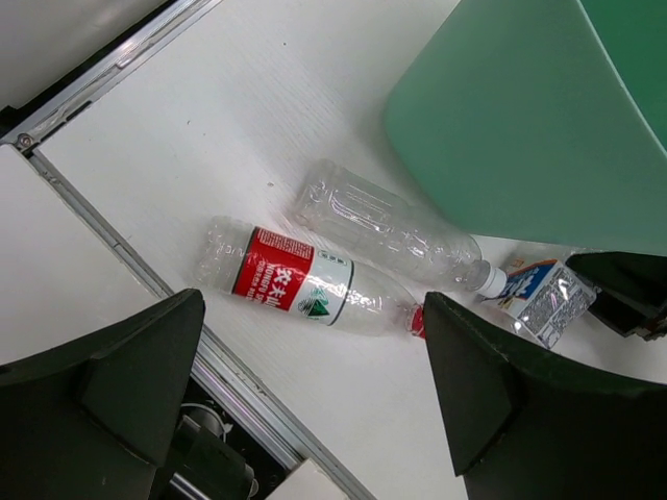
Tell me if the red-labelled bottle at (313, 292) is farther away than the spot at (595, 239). yes
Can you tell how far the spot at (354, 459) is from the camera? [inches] 16.3 in.
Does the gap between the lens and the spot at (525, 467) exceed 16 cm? no
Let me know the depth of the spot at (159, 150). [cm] About 36.9 cm.
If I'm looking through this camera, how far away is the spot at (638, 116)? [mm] Depth: 154 mm.
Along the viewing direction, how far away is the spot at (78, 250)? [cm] The depth is 35.7 cm.
